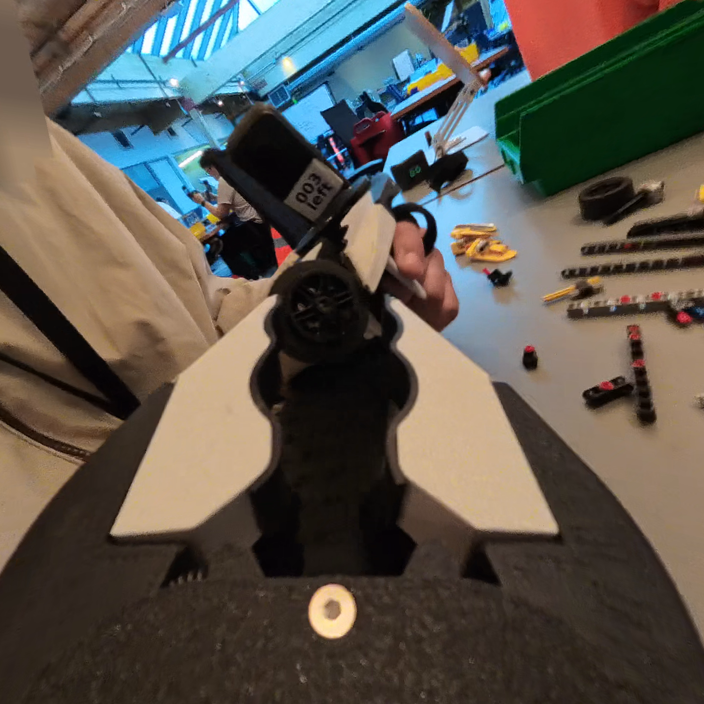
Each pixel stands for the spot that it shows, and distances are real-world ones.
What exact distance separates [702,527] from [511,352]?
0.150 meters

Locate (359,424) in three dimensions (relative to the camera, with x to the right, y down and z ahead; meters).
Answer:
(0.005, 0.051, 0.278)

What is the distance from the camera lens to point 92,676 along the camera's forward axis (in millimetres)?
44

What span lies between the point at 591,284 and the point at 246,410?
302 mm

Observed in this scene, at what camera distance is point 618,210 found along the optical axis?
1.202 feet

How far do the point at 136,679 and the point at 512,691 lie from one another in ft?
0.137

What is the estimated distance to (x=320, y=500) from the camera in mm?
235

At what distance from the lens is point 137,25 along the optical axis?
4.100m

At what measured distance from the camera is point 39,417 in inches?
8.60

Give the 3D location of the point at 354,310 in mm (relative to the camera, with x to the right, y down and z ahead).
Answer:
(1, -17, 155)

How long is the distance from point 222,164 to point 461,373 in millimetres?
1234

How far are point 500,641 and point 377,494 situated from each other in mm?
192

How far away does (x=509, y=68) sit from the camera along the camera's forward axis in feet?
11.805

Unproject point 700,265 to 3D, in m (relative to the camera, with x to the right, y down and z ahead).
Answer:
(0.236, -0.059, 0.271)

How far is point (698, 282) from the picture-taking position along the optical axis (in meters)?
0.260

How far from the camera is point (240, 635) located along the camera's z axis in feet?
0.157

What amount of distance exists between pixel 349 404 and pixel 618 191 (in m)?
0.314

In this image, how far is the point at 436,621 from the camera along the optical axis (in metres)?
0.050
